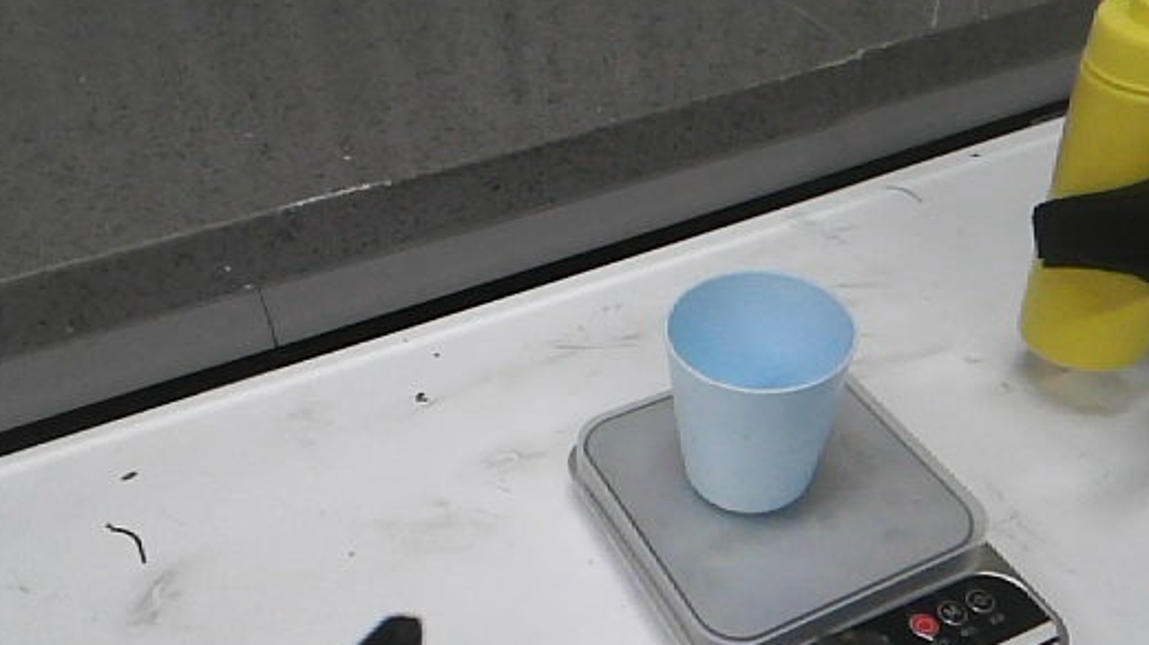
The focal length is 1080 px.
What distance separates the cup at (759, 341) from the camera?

46.1 cm

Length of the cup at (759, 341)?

9.9 cm

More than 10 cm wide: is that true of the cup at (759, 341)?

No

